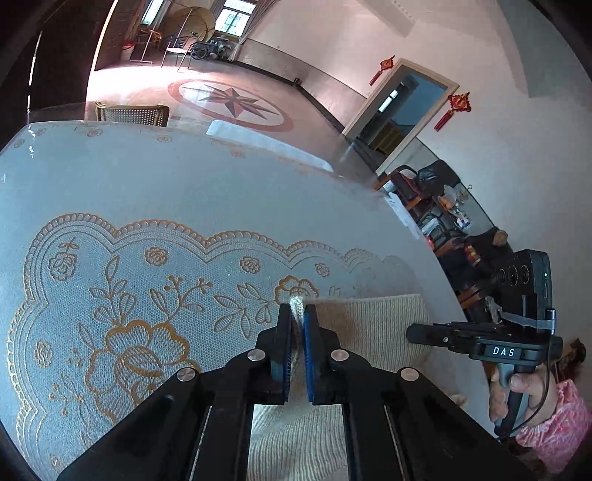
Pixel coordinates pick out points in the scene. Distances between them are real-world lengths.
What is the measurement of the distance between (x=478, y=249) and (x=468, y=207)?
2.383ft

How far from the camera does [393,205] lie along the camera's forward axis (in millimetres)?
642

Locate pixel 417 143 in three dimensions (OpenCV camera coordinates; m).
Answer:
(2.042, -1.815, 3.200)

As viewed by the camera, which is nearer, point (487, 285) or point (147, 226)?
point (147, 226)

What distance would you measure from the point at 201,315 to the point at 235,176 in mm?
227

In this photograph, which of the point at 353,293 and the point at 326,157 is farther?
the point at 326,157

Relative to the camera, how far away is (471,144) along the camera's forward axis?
93.84 inches

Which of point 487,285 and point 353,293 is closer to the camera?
point 353,293

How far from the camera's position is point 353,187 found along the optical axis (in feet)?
1.803

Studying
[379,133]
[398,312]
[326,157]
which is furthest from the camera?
[379,133]

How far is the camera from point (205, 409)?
0.061 metres

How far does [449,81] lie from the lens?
239.5 centimetres

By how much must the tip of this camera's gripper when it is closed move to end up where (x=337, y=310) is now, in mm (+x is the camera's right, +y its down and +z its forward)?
(30, 8, 31)

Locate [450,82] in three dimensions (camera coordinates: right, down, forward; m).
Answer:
(2.576, -2.806, 2.383)

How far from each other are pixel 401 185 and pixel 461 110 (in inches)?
69.24

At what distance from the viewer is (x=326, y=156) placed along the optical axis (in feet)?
10.010

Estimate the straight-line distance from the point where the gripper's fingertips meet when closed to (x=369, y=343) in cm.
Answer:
8.0

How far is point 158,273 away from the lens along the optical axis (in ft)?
0.629

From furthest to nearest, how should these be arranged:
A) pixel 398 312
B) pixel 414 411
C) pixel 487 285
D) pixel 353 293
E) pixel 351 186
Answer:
pixel 487 285 > pixel 351 186 > pixel 353 293 > pixel 398 312 > pixel 414 411

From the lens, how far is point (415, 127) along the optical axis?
10.417 ft

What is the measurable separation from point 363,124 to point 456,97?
2.117 m

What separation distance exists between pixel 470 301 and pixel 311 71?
6.286 metres

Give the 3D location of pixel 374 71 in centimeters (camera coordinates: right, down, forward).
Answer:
(163.2, -373.4, 349.5)

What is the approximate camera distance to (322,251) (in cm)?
33.3

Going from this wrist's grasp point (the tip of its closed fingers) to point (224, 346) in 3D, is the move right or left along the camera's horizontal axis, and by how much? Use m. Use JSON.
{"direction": "left", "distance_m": 0.063}

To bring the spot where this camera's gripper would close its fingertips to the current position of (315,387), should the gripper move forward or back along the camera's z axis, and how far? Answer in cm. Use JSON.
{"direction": "back", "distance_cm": 6.1}

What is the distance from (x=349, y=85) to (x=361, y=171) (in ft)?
8.146
